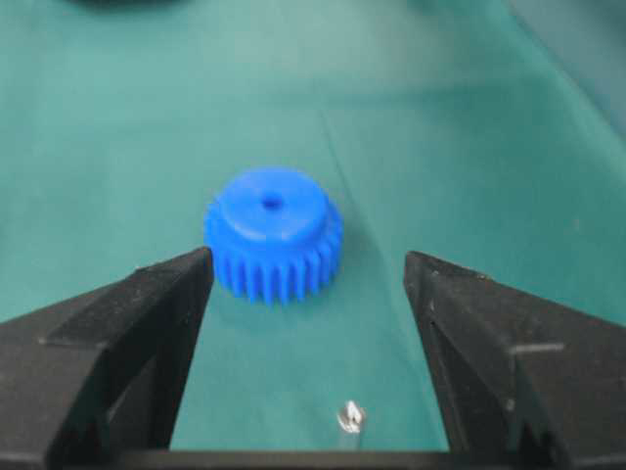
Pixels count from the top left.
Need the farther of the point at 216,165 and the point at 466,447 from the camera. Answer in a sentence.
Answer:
The point at 216,165 is the more distant one.
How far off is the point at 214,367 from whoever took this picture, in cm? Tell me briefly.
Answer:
About 33.0 cm from the camera.
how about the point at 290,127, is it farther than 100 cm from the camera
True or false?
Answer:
false
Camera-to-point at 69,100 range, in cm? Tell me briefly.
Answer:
About 48.9 cm from the camera.
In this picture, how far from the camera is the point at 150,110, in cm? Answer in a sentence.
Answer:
I'd estimate 48.3 cm.
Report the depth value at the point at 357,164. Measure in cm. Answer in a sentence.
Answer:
I'd estimate 44.7 cm.
